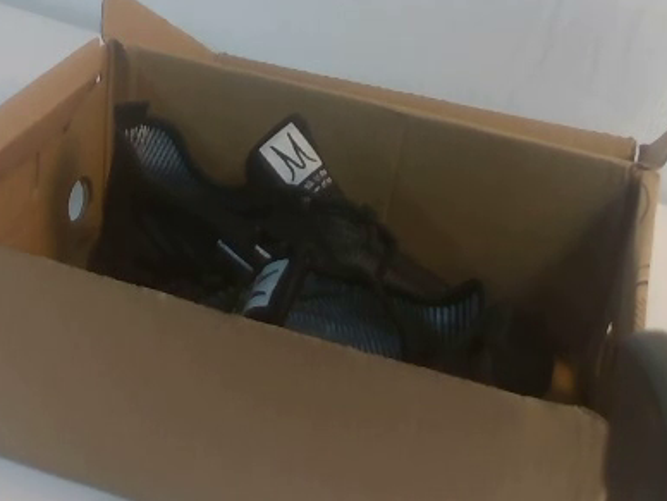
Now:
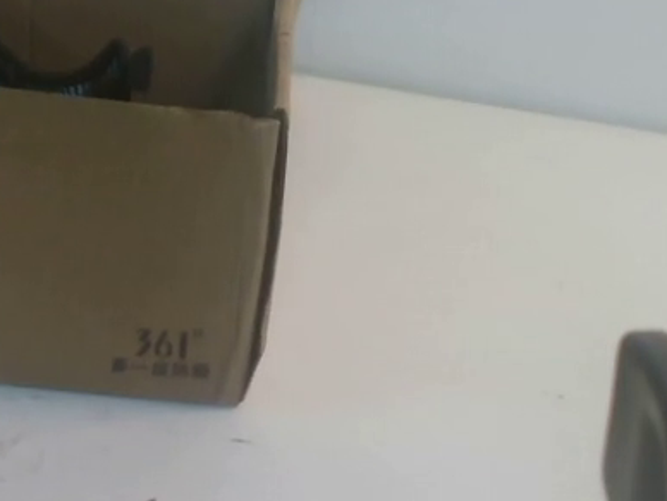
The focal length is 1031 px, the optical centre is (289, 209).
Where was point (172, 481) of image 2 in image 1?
out of view
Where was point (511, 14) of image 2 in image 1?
out of view
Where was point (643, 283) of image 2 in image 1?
out of view
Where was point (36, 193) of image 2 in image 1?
[394, 439]
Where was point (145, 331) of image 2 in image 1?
out of view
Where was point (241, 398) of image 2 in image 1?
out of view
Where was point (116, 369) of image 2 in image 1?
out of view
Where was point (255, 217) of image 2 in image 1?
out of view
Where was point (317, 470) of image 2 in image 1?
out of view
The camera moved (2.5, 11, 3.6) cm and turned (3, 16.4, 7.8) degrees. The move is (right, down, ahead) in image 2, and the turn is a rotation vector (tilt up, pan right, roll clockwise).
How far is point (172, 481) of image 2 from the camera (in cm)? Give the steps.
In image 1: out of view, so can't triangulate
Depth by eye ≈ 34.7 cm
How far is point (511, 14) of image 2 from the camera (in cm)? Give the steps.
In image 1: out of view, so can't triangulate
Depth by eye ≈ 69.6 cm
